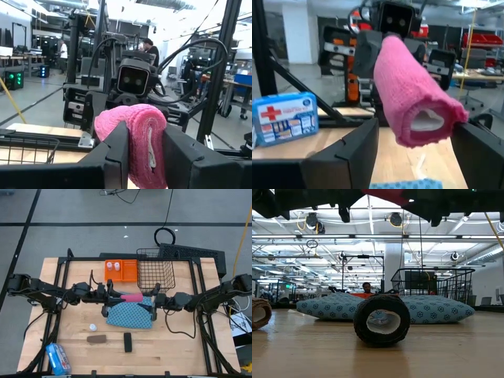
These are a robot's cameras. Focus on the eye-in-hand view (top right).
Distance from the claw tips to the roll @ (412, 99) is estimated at 2.6 cm.
